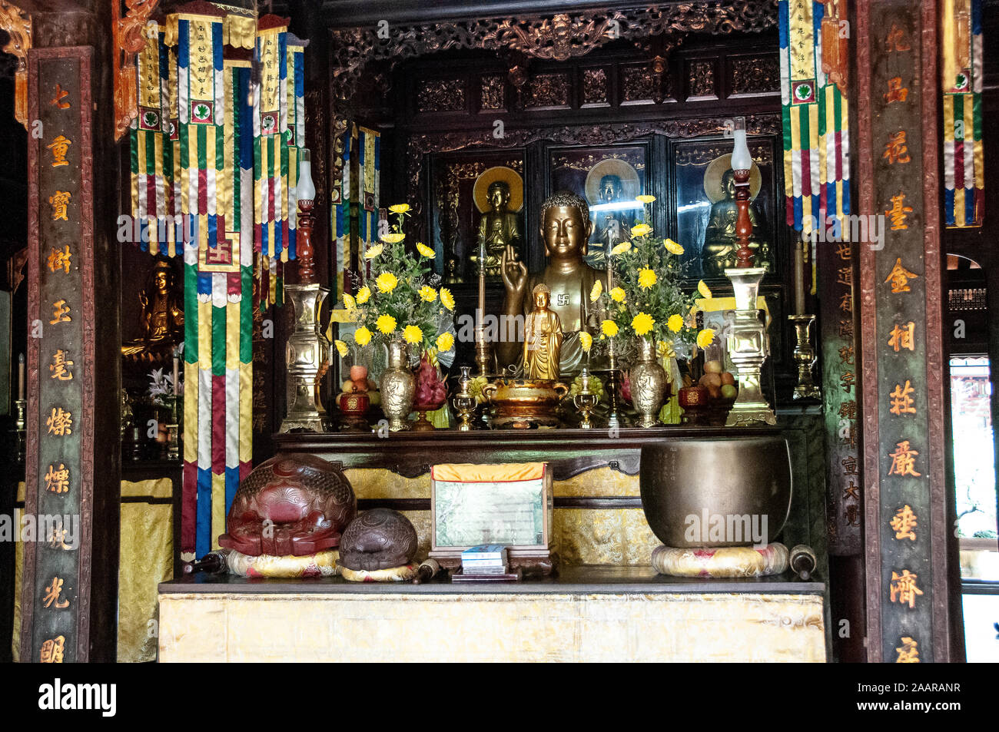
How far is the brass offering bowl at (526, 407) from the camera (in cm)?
436.7
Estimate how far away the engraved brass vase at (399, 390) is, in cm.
444.9
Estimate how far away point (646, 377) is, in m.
4.285
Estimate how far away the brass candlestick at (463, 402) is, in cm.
453.1
